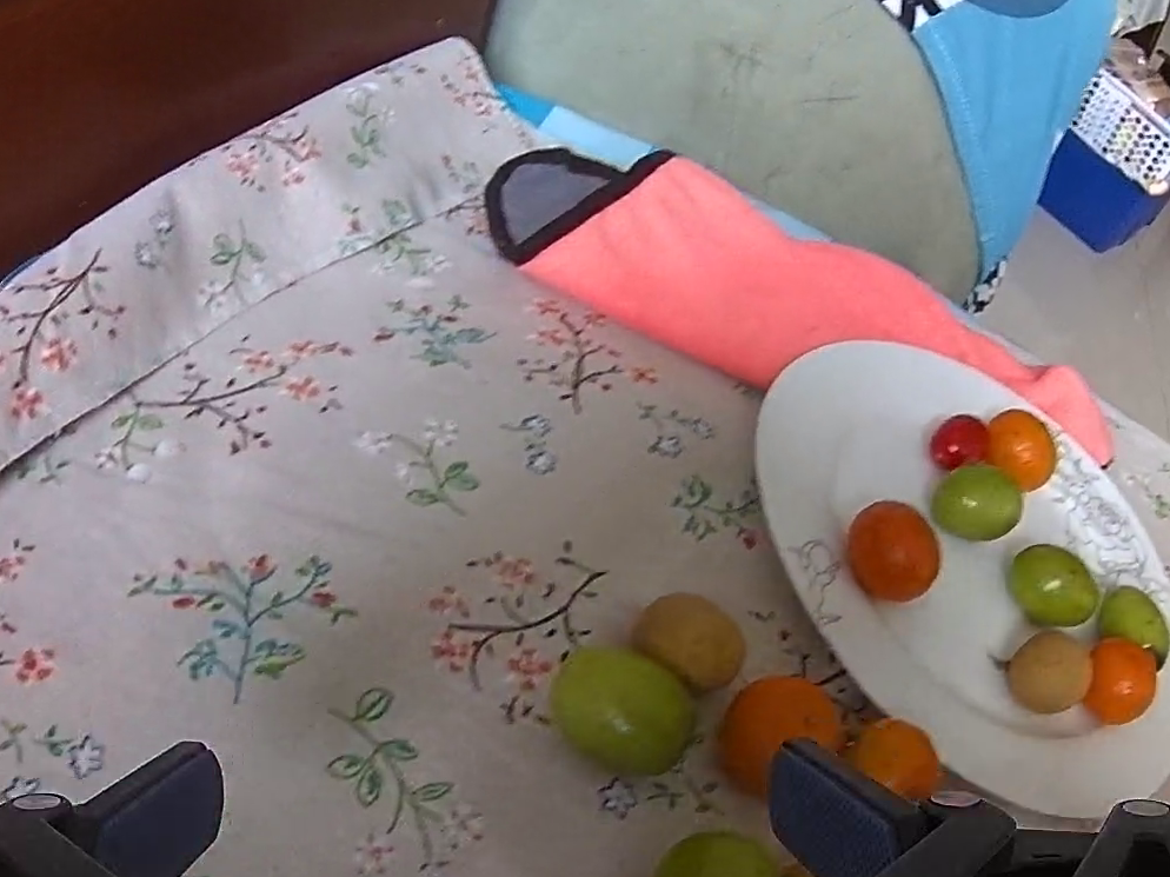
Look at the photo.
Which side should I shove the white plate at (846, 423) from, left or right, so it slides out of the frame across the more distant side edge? right
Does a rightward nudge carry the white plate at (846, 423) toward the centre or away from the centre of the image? away from the centre
